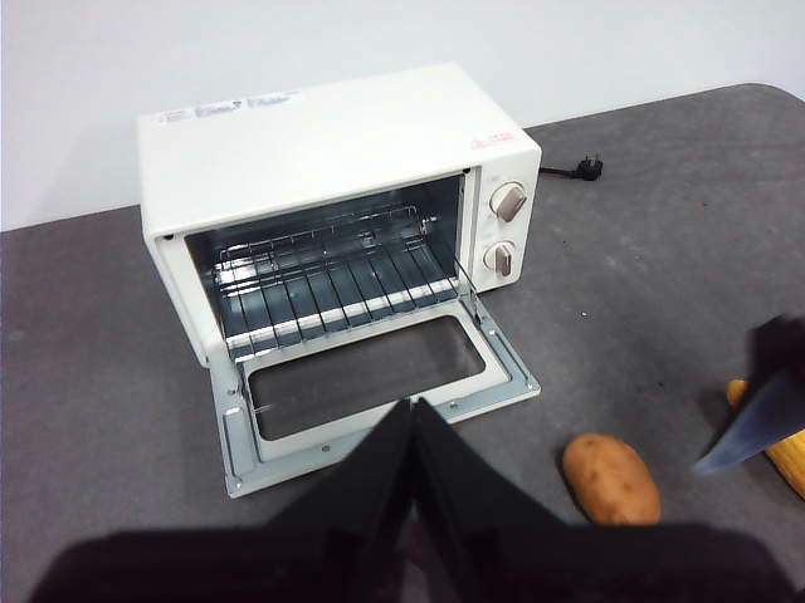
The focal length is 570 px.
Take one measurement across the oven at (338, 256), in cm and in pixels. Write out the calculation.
Real size: about 35.3 cm
Opposite edges: (176, 310), (533, 193)
Apparent size = sqrt((533 - 176)^2 + (310 - 193)^2) = 376 px
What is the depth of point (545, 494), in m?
0.514
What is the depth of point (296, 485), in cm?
52.5
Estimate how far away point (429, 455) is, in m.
0.100
